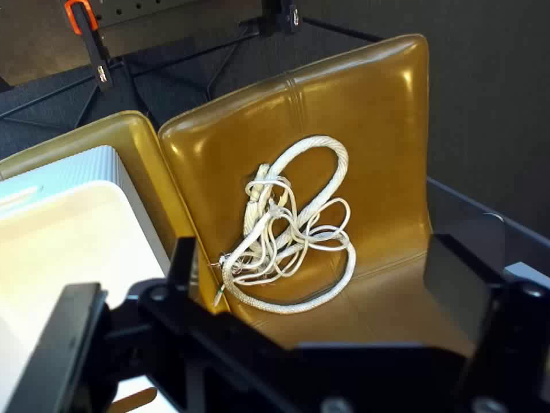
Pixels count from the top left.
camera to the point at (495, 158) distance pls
roughly 1957 millimeters
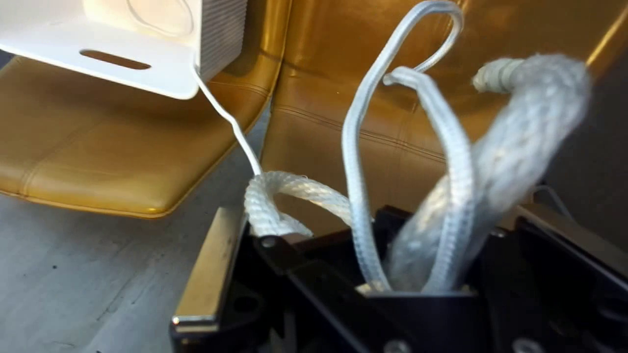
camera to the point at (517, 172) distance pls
roughly 114 millimeters
